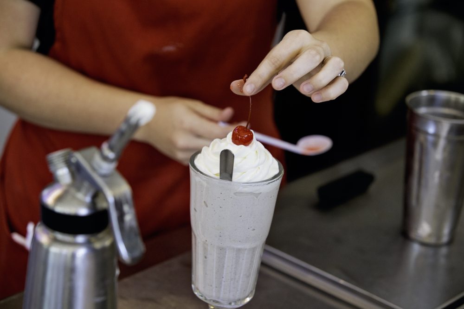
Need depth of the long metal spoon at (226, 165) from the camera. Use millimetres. 746 millimeters.
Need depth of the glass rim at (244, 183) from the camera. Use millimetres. 751 millimeters.
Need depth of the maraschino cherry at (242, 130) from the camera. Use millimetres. 787 millimeters.
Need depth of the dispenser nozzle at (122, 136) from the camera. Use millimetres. 593 millimeters.
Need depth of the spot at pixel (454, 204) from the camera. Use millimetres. 1036 millimeters.
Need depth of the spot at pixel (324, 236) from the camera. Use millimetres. 1031 millimeters.
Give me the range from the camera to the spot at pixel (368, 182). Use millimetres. 1148 millimeters.
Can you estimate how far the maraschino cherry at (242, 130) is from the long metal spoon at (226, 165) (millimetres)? 54 millimeters.
